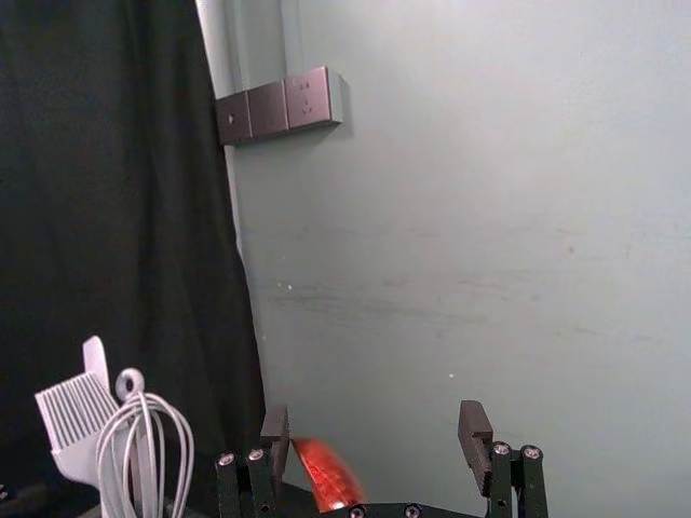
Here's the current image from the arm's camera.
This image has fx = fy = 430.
Q1. Which has the larger depth value, pixel [492, 268] or pixel [138, 469]?
A1. I'd go with pixel [492, 268].

Q2. Tell me the distance from the viewpoint to pixel [300, 91].
A2. It's 0.709m away.

Q3. In this picture, how far from the camera is pixel [637, 66]?
A3. Somewhere near 0.513m.

